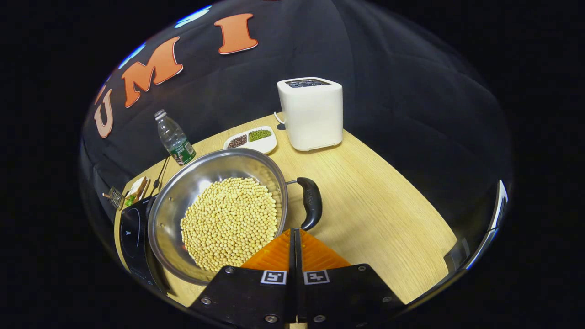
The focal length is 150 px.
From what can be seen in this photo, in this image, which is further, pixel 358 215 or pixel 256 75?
pixel 256 75

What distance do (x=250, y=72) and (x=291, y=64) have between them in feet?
0.588

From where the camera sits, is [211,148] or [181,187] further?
[211,148]

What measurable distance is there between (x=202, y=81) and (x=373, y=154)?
0.652m

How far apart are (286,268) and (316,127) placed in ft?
0.863

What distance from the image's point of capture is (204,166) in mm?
269

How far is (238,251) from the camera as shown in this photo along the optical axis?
0.543 feet

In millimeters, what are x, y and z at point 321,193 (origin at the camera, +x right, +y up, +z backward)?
(46, -49, -239)

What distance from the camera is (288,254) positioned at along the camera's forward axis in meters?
0.094

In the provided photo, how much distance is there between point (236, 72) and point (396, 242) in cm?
72.7

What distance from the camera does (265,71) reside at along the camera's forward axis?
46.9 centimetres

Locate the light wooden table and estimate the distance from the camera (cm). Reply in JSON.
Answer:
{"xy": [388, 214], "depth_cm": 18.3}

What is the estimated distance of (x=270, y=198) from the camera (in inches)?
9.07

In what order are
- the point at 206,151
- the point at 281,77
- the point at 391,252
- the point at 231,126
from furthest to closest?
the point at 231,126 → the point at 281,77 → the point at 206,151 → the point at 391,252

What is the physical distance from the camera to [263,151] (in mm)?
335

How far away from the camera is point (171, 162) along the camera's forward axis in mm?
420

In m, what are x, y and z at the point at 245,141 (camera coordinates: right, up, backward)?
(-0.137, 0.087, -0.398)

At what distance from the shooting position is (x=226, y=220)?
0.210 meters

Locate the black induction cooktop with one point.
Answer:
(130, 233)
